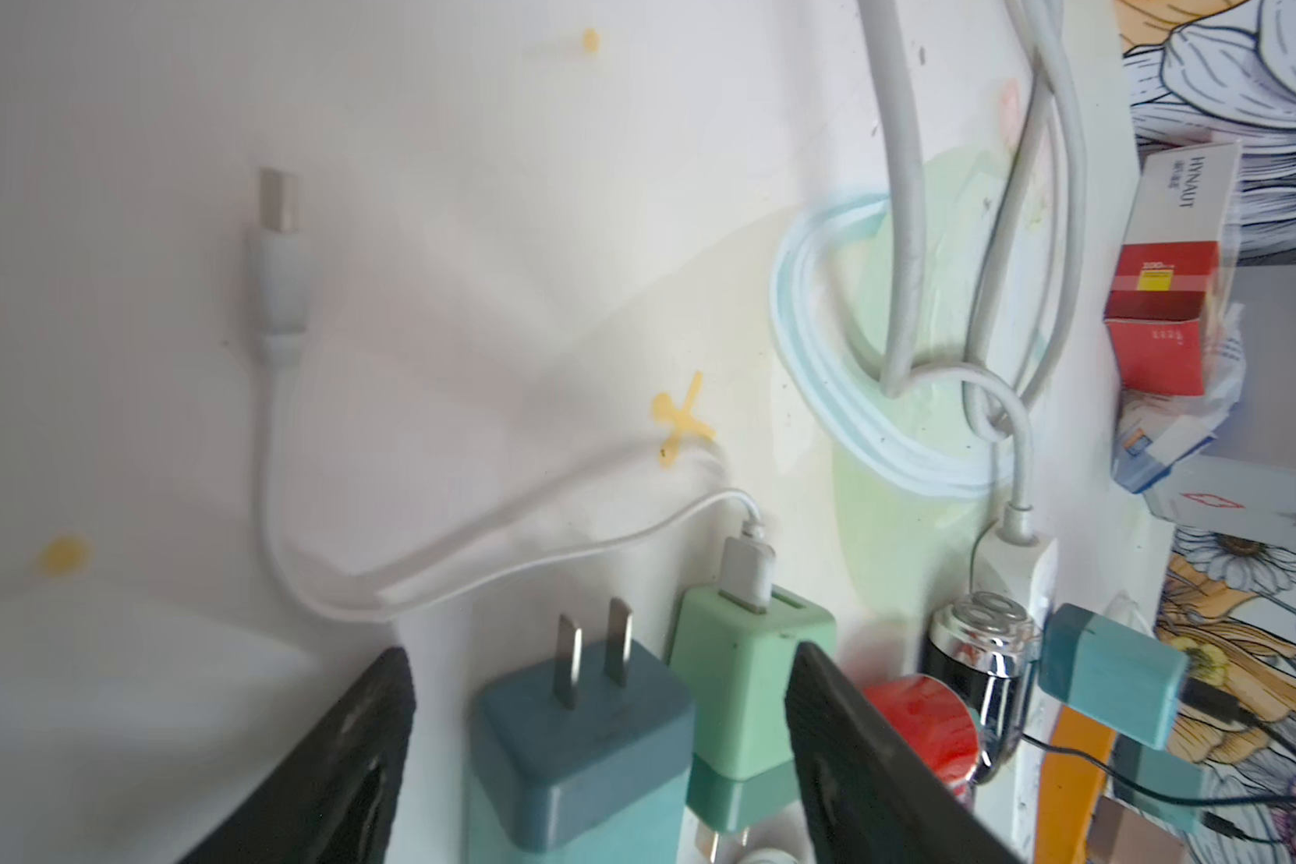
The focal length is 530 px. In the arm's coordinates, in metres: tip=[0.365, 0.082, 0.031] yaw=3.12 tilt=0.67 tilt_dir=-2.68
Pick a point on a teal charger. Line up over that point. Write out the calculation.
Teal charger: at (583, 725)
Where the gripper would land: (566, 635)
Gap right in the image ≈ -0.003 m
Gap up in the image ≈ -0.010 m
Image right, in the arm's axes = (cos(yaw), sin(yaw)) = (cos(3.12), sin(3.12)) = (-1.000, 0.022)
Image up, in the arm's axes = (-sin(yaw), cos(yaw)) = (-0.022, -1.000)
Move = gap right * image right + gap up * image up = -0.003 * (-1.000, 0.022) + (-0.010) * (-0.022, -1.000) = (0.003, 0.010) m
New position = tip + move = (0.365, 0.082) + (0.003, 0.010) = (0.368, 0.092) m
Length of the move = sqrt(0.003^2 + 0.010^2) = 0.010 m
Lined up to begin with (within 0.02 m)? 0.010 < 0.02, so yes
